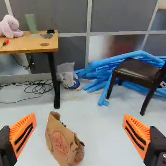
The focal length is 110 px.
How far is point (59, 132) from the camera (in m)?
0.806
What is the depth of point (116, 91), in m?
1.557
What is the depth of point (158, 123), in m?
1.163
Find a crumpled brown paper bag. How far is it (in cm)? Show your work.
Location: (60, 141)
Edges: (47, 123), (78, 163)
Size in the image = √((78 − 47)² + (163 − 123)²) = 51 px
Real size ≈ 38.5 cm
Depth = focal length × real size / size in the image = 110 × 38.5 / 51 = 83.0 cm
